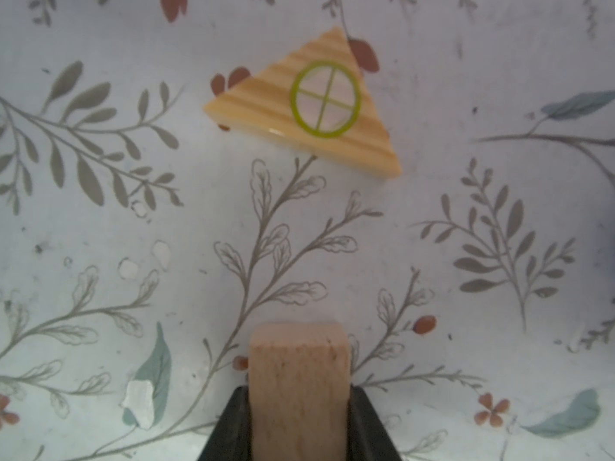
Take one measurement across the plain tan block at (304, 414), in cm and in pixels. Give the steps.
Physical size ~ 2.7 cm
Opposite edges: (251, 414), (346, 414)
Apparent size = 346 - 251 = 95 px
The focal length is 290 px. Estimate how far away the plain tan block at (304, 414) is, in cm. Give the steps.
Depth = focal length * physical size / apparent size = 290 * 2.7 / 95 = 8.2 cm
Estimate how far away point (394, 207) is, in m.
0.09
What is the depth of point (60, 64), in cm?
8.6
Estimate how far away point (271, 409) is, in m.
0.08
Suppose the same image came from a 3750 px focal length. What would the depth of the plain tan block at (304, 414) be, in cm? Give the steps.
Depth = focal length * physical size / apparent size = 3750 * 2.7 / 95 = 106.6 cm
